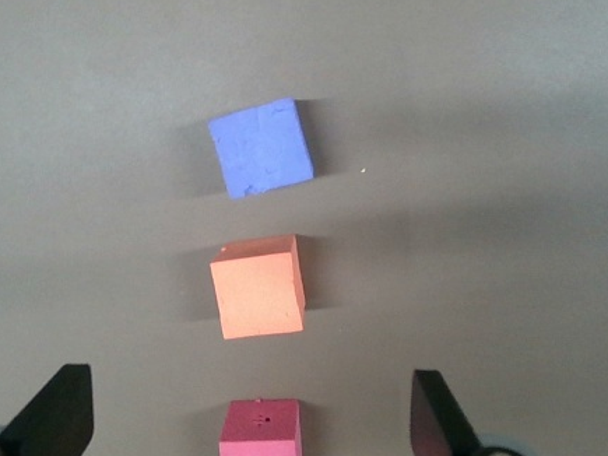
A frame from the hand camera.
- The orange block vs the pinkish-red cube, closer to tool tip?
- The orange block.
